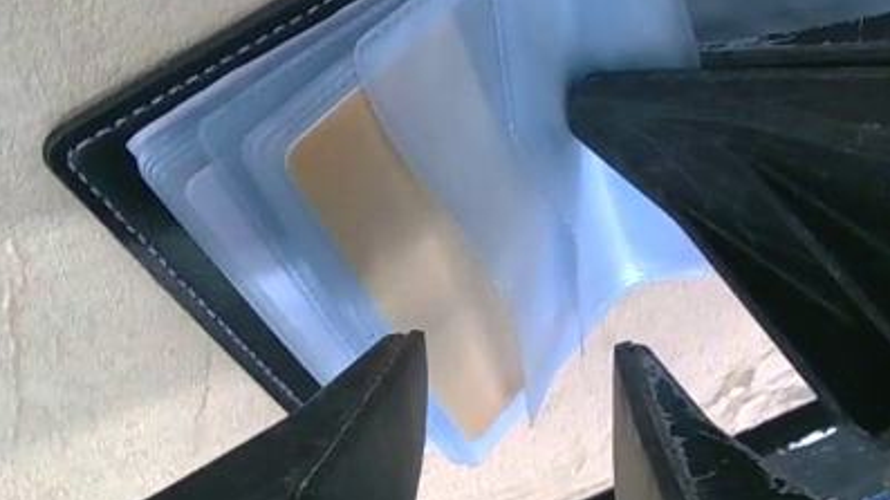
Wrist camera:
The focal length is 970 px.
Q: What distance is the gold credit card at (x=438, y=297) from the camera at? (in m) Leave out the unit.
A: 0.173
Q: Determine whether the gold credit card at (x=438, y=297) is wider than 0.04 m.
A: No
